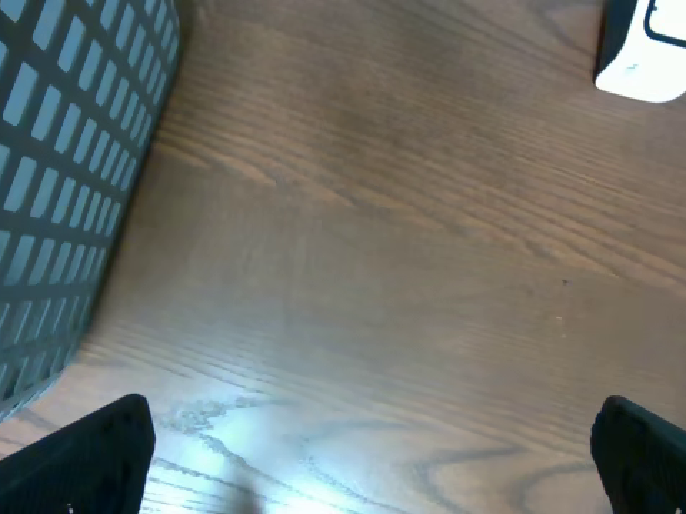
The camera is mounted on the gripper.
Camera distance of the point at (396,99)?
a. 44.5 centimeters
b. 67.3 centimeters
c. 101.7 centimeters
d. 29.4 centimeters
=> a
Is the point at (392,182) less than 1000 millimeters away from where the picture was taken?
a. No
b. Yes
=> b
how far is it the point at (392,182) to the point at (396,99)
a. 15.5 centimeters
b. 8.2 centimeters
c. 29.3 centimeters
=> b
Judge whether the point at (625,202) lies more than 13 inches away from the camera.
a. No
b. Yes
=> b
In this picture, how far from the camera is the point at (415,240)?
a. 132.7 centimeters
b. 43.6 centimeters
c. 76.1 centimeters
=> b
